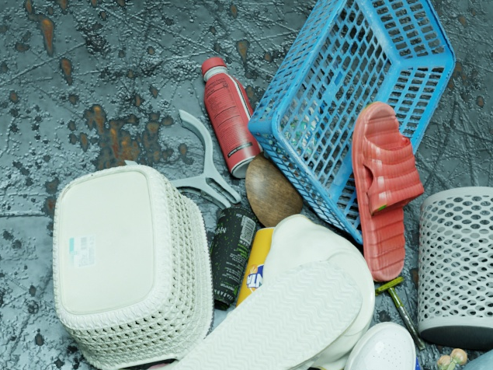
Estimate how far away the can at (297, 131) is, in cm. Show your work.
Edge pixels: (298, 92), (298, 157)
Physical size across the view ≈ 9.4 cm
Size in pixels = 157 - 92 = 65 px
Focal length ≈ 710 px
Distance from the camera = focal length × physical size / size in pixels = 710 × 9.4 / 65 = 102.7 cm
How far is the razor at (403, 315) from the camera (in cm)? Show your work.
Edge pixels: (398, 276), (421, 350)
Physical size across the view ≈ 10.9 cm
Size in pixels = √((421 - 398)² + (350 - 276)²) = 77 px
Distance from the camera = focal length × physical size / size in pixels = 710 × 10.9 / 77 = 100.5 cm
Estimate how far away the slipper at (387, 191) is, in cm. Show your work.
Edge pixels: (375, 101), (398, 276)
Physical size across the view ≈ 23.6 cm
Size in pixels = √((398 - 375)² + (276 - 101)²) = 177 px
Distance from the camera = focal length × physical size / size in pixels = 710 × 23.6 / 177 = 94.7 cm
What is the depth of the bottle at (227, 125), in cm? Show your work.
Edge pixels: (202, 63), (244, 177)
Physical size across the view ≈ 17.5 cm
Size in pixels = √((244 - 202)² + (177 - 63)²) = 121 px
Distance from the camera = focal length × physical size / size in pixels = 710 × 17.5 / 121 = 102.7 cm
